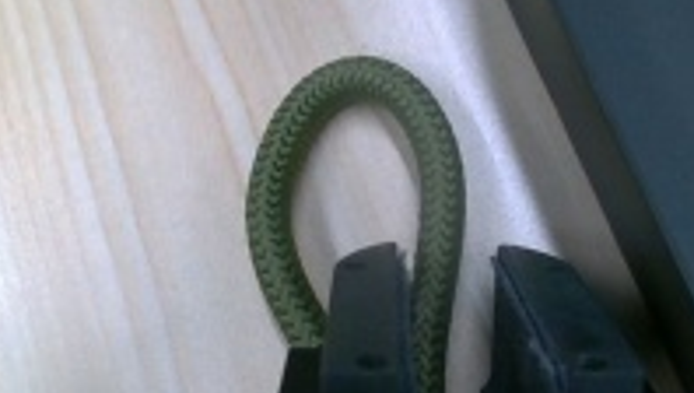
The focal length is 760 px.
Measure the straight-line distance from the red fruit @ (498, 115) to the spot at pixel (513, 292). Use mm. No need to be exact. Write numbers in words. No red fruit in view
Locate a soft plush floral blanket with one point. Not visible
How far away from the viewer does the table @ (40, 138) sit (mm)? No need to be exact. Write numbers in words. One hundred thirty-seven millimetres
